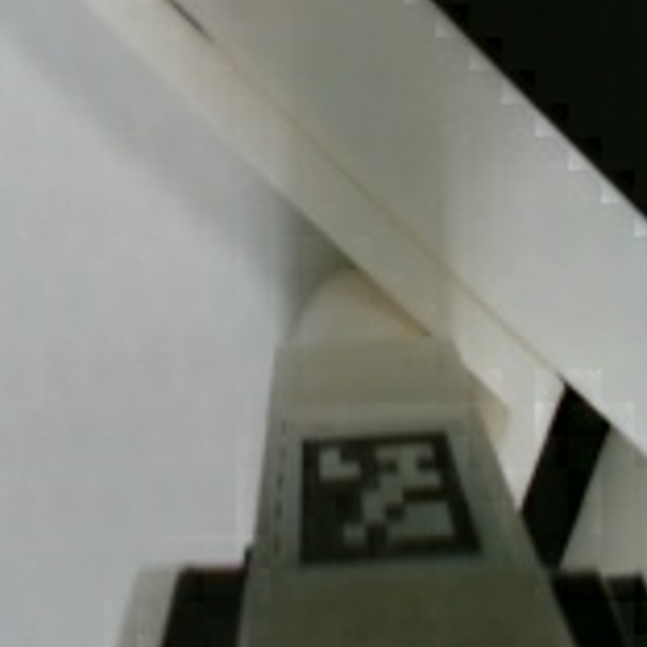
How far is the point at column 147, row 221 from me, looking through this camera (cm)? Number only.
13.5
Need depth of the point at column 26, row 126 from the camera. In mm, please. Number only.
132
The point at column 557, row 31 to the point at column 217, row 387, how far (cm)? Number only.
8.2
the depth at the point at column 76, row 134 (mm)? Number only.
133
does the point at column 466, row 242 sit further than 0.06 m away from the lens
yes
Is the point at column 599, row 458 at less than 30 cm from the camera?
yes
